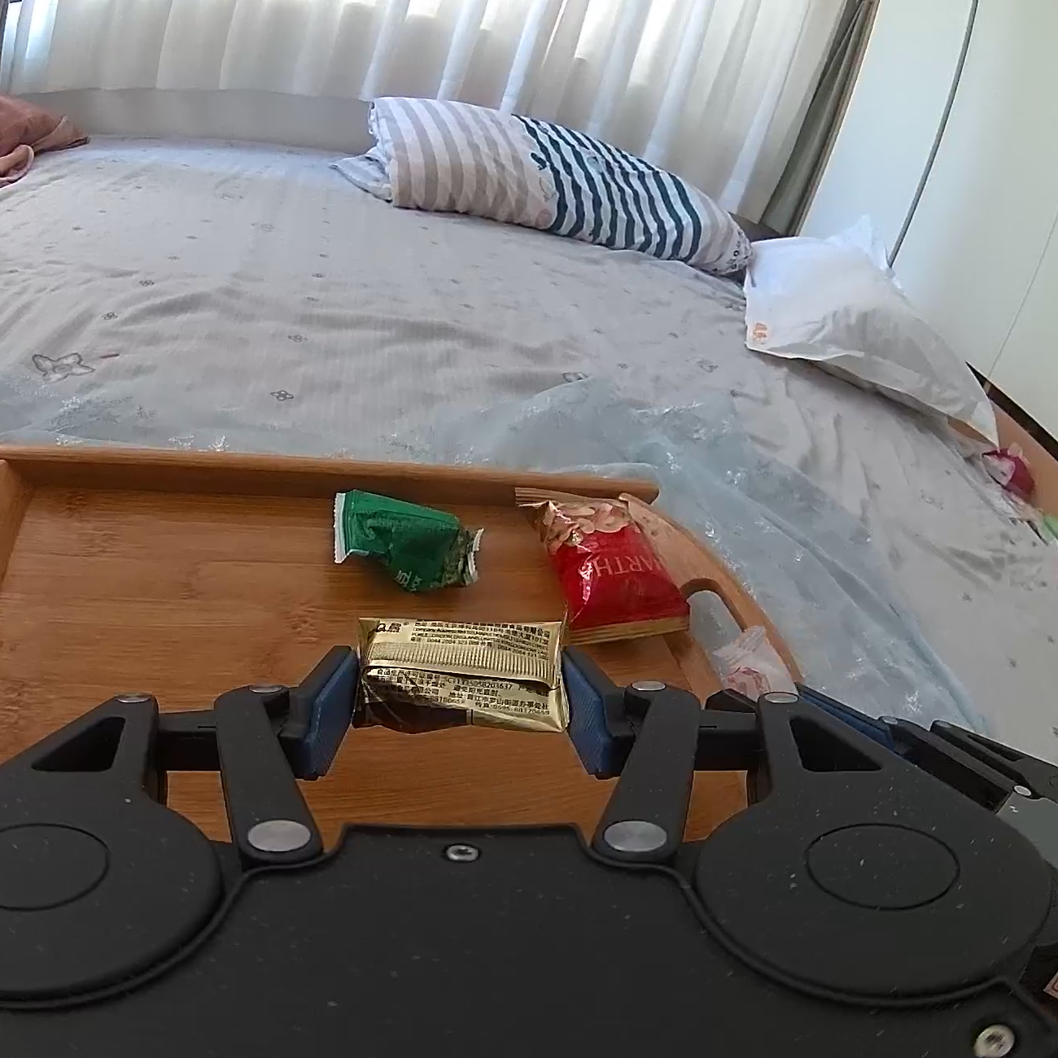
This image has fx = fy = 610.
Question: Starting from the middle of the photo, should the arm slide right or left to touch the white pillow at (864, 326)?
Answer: right

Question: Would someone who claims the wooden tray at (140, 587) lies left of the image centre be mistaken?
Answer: no

